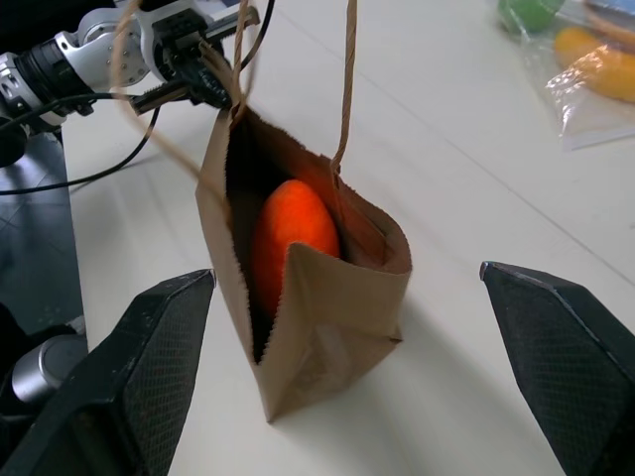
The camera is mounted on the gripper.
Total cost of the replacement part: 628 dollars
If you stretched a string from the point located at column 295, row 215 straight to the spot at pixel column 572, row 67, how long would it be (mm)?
399 millimeters
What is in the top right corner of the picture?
It is a clear plastic bag holding yellow, orange and green items.
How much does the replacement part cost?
The replacement part costs 628 dollars.
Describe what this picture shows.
An open brown paper bag with a bright red-orange rounded object inside stands between two dark gripper fingers, with a robot arm's gripper at the bag's far edge and a clear plastic bag of colorful items in the corner.
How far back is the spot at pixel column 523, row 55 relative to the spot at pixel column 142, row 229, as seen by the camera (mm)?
80 millimeters
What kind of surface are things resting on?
They are on a smooth white tabletop.
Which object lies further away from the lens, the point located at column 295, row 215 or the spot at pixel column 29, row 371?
The spot at pixel column 29, row 371
